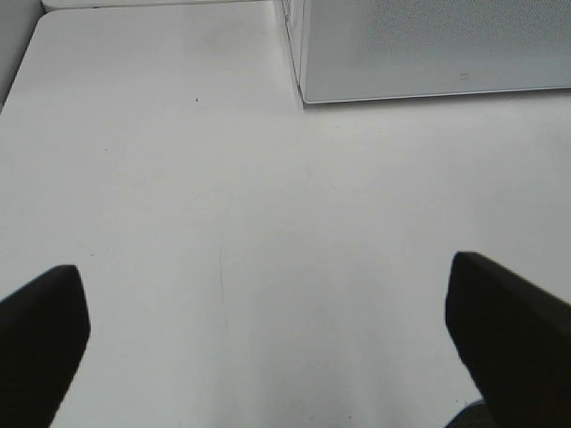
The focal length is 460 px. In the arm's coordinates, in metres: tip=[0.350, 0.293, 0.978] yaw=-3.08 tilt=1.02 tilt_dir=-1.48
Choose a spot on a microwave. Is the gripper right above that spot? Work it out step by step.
Microwave: at (356, 49)
Going straight down, the gripper lands: below the picture
Error right in the picture ≈ 0.087 m
Error up in the picture ≈ 0.366 m
Picture right, in the arm's axes = (cos(yaw), sin(yaw)) = (cos(-3.08), sin(-3.08)) = (-0.998, -0.062)
Picture up, in the arm's axes = (-sin(yaw), cos(yaw)) = (0.062, -0.998)
Move = error right × picture right + error up × picture up = 0.087 × (-0.998, -0.062) + 0.366 × (0.062, -0.998) = (-0.064, -0.371) m
Goal = tip + move = (0.350, 0.293) + (-0.064, -0.371) = (0.286, -0.078) m
Length of the move = √((-0.064)² + (-0.371)²) = 0.376 m
Lined up (within 0.02 m)? 0.376 ≥ 0.02, so no
